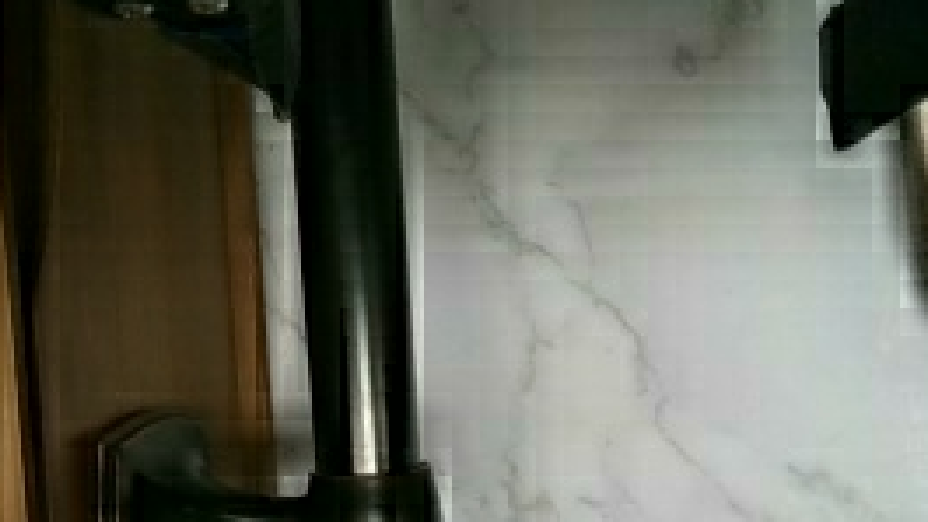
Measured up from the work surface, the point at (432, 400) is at 0 centimetres.
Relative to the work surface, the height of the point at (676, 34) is 0 centimetres.
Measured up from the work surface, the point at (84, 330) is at 10 centimetres.
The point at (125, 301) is 8 centimetres above the work surface.
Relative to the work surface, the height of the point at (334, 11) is 8 centimetres.
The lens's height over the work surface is 28 centimetres.
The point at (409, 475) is 8 centimetres above the work surface.
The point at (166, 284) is 6 centimetres above the work surface.
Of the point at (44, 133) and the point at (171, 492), the point at (171, 492) is lower.
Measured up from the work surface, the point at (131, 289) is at 8 centimetres.
